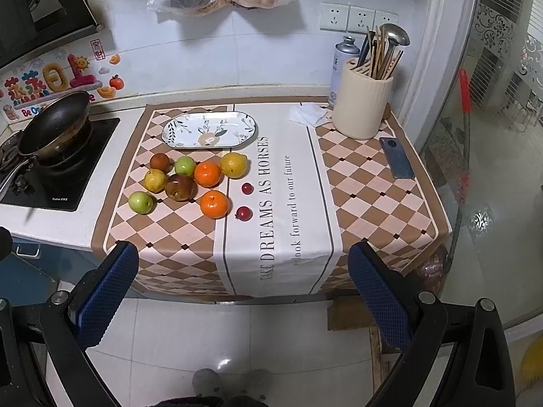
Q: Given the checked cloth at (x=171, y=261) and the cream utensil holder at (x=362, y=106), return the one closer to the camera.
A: The checked cloth.
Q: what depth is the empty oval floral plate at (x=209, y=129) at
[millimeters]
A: 755 millimeters.
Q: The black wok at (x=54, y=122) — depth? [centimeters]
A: 73.8 centimeters.
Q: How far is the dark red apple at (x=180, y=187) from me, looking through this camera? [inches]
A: 22.2 inches.
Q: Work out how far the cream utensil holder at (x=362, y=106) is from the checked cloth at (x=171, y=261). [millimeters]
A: 621 millimeters.
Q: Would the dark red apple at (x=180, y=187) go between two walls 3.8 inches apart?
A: Yes.
